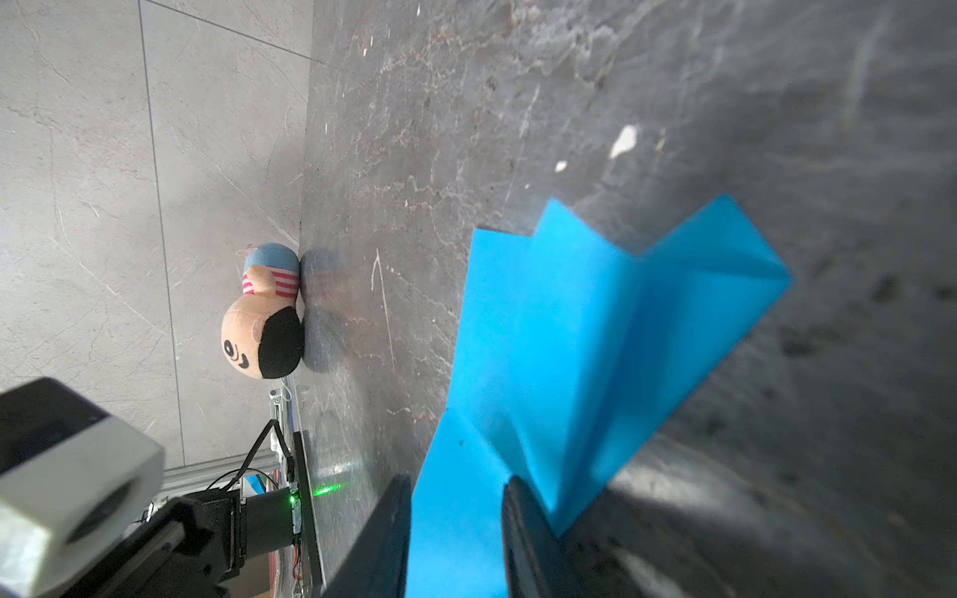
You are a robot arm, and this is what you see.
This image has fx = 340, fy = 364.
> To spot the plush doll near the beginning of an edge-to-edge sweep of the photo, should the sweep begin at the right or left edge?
left
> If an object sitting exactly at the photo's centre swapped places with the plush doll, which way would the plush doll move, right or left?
right
